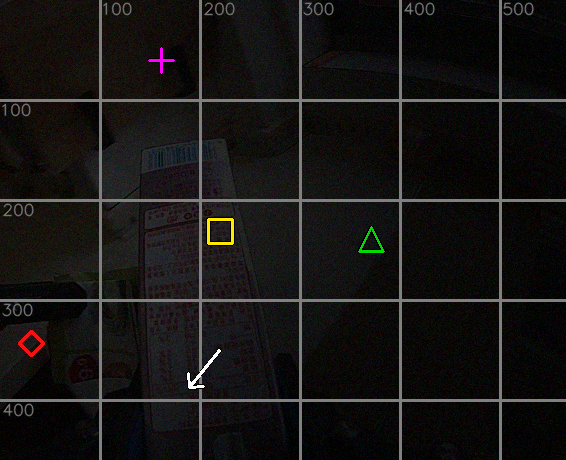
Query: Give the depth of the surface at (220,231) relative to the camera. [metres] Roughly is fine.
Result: 0.12 m
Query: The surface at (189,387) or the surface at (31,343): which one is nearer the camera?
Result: the surface at (189,387)
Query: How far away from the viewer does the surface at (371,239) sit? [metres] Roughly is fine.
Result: 0.38 m
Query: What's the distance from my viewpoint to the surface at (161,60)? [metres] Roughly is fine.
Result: 0.41 m
